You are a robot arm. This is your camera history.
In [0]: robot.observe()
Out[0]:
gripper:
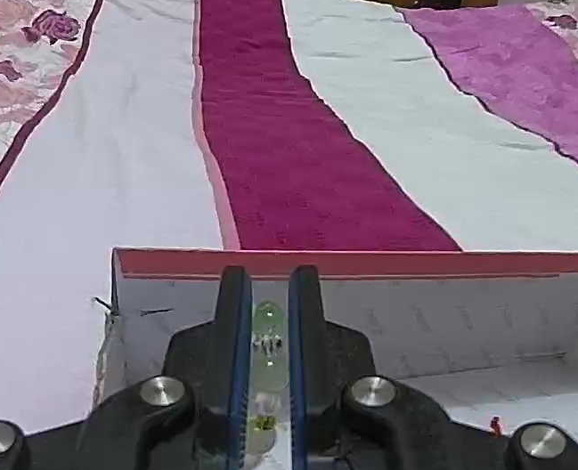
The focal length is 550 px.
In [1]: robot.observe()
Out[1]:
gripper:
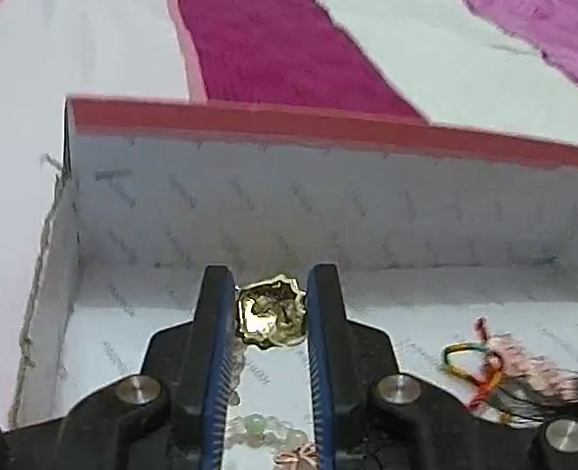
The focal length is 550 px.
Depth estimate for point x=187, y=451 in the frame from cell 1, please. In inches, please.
approximately 2.9 in
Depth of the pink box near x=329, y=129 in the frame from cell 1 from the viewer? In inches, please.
approximately 8.4 in
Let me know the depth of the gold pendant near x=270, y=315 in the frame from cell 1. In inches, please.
approximately 4.7 in
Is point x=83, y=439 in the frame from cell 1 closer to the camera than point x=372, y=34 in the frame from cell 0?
yes
